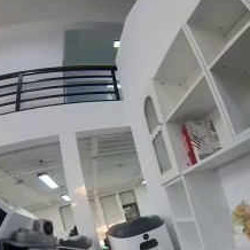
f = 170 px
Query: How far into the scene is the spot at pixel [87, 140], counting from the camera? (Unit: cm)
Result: roughly 304.9 centimeters
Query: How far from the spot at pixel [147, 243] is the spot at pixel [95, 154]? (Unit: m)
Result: roughly 2.406 meters
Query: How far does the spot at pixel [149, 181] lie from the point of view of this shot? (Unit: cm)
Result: roughly 197.6 centimeters
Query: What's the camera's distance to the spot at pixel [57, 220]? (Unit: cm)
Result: roughly 430.4 centimeters
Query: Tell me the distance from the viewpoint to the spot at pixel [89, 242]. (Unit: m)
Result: roughly 1.289 meters
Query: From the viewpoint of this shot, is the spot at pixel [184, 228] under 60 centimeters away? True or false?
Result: false
